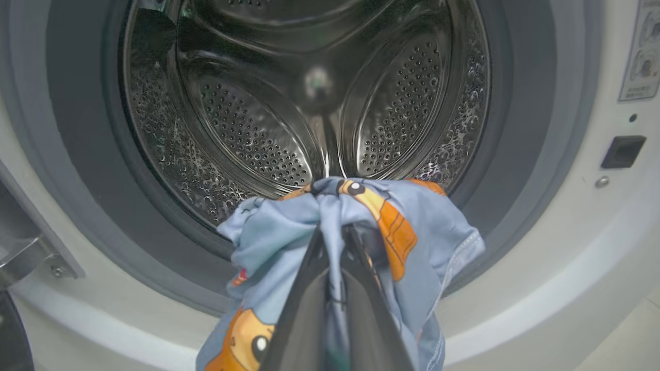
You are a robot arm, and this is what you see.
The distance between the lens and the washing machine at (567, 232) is 0.202 meters.
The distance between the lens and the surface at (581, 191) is 0.178 meters.
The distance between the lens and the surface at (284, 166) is 0.541 meters.
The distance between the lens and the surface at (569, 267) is 0.205 meters.
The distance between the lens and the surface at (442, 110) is 0.467 meters.
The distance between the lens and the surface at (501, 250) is 0.197 meters.
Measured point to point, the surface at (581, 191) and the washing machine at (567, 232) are 0.043 meters apart.
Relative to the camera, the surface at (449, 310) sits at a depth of 0.247 meters.
